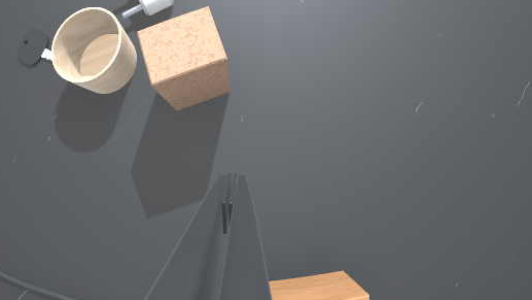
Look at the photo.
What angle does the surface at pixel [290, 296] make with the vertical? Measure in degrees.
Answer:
roughly 0°
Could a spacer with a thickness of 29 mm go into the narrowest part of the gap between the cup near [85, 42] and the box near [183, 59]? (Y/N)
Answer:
N
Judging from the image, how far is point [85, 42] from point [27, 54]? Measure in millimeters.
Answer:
roughly 57 mm
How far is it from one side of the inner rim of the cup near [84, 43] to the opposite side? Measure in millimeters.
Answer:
roughly 46 mm
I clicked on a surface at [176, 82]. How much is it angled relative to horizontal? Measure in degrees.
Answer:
roughly 90°
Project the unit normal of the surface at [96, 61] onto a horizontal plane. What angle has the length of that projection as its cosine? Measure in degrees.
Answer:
roughly 90°
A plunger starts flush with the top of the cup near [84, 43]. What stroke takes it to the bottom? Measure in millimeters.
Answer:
roughly 36 mm
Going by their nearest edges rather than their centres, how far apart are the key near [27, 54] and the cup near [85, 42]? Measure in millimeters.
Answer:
roughly 14 mm
